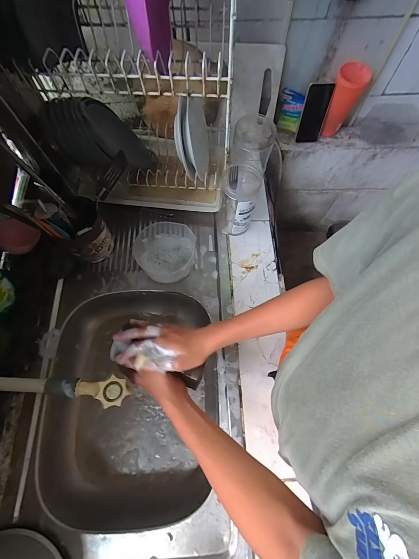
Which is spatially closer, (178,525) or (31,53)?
(31,53)

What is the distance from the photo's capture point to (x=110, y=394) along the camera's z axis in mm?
400

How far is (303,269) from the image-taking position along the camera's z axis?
1.026 meters

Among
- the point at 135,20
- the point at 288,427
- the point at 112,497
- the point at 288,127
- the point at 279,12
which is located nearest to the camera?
the point at 288,427

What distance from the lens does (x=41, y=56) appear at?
42.5cm

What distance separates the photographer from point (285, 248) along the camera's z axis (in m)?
1.055

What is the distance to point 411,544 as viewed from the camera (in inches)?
5.22

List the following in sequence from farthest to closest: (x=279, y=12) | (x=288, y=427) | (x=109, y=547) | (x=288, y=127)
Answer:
(x=288, y=127) > (x=279, y=12) > (x=109, y=547) > (x=288, y=427)

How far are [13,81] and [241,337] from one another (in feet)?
1.937

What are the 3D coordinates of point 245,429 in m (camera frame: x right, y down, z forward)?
(0.076, 0.311, 0.529)

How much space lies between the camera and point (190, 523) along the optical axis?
0.478 meters

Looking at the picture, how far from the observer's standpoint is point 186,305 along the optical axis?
0.684 meters

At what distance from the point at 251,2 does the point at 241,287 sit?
2.233 ft

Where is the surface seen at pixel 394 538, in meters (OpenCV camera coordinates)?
(0.103, 0.144, 0.142)

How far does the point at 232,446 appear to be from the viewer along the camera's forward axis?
13.18 inches

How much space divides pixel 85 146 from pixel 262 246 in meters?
0.495

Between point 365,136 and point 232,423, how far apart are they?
100.1 cm

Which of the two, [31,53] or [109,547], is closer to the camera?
[31,53]

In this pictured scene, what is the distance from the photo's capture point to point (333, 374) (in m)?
0.224

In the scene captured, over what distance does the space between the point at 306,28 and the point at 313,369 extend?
2.920ft

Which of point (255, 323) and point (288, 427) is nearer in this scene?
point (288, 427)

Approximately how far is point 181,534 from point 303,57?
122.4 cm

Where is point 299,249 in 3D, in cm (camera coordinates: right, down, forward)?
(36.7, -12.4, 104.5)
